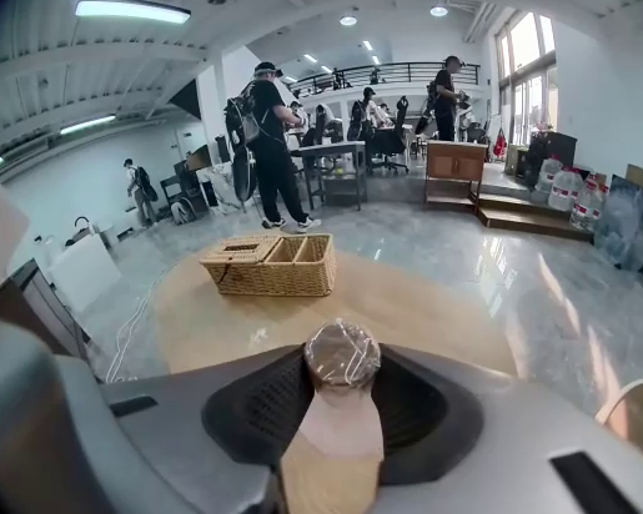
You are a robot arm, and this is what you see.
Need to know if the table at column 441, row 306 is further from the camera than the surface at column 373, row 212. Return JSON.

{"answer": false}

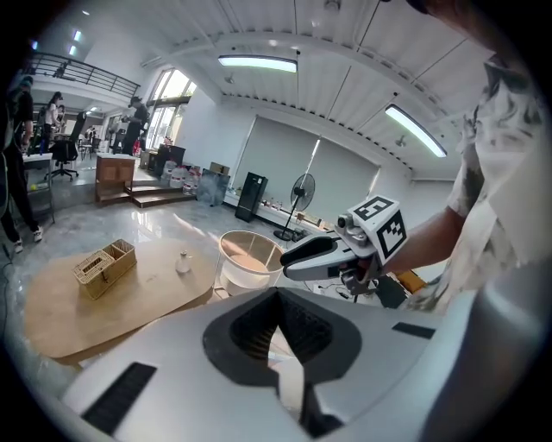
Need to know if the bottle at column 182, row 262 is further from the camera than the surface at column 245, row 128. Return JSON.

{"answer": false}

